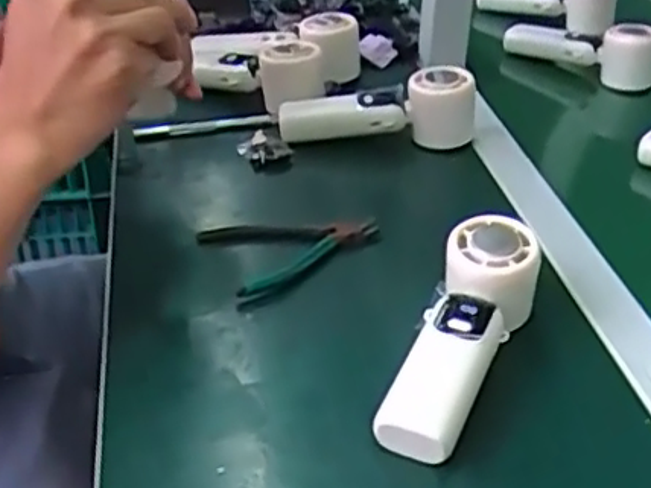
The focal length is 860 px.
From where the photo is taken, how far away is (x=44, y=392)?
73.1 centimetres

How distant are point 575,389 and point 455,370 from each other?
86 millimetres

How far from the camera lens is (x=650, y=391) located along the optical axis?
0.485 meters

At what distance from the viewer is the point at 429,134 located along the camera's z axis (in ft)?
2.363

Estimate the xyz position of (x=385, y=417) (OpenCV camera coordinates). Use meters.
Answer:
(0.031, 0.088, 0.439)

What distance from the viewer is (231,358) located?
0.509 metres

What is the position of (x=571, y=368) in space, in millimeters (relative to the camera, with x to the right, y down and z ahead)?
(147, 75, 506)

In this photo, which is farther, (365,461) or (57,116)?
(57,116)

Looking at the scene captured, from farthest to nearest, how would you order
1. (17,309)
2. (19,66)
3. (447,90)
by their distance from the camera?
(17,309)
(447,90)
(19,66)

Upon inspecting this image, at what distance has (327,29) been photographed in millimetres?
797

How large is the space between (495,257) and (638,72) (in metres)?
0.439

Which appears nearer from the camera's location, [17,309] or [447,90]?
[447,90]

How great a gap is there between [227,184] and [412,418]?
323 mm

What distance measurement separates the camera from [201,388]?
488mm

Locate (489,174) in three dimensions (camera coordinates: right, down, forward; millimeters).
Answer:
(137, -59, 717)

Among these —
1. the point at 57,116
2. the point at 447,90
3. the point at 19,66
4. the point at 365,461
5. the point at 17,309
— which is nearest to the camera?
the point at 365,461

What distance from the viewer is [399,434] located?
43.6 cm

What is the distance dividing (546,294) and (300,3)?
0.496 m

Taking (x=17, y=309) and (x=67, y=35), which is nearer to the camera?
(x=67, y=35)

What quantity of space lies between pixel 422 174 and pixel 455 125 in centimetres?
5.0

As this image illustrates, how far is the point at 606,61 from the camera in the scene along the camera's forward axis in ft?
2.775

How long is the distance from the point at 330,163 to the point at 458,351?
28.4 cm

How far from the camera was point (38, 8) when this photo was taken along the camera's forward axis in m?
0.494
